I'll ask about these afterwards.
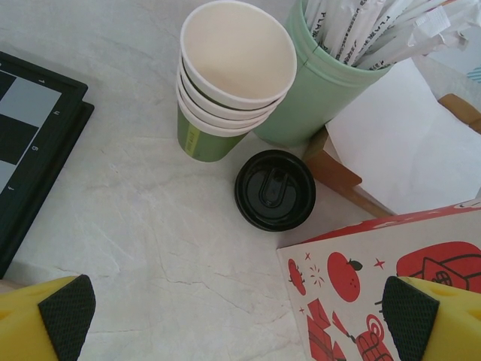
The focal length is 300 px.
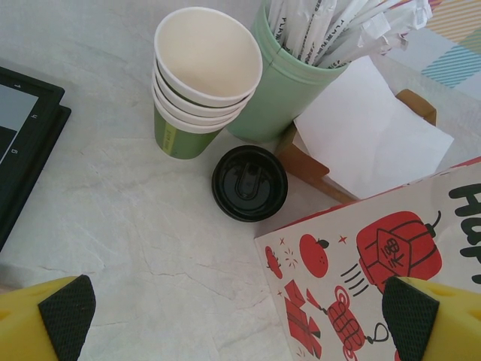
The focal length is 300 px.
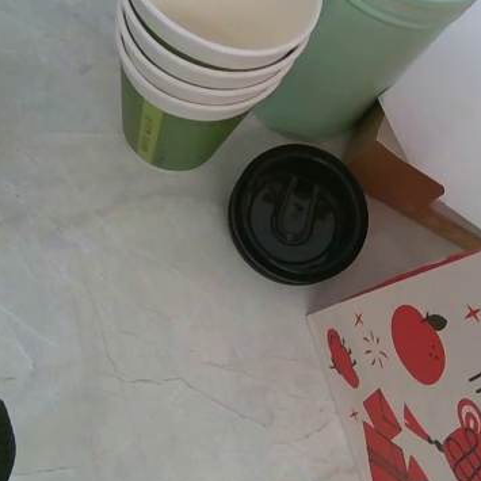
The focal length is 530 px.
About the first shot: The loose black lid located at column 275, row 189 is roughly 9.2 centimeters across.
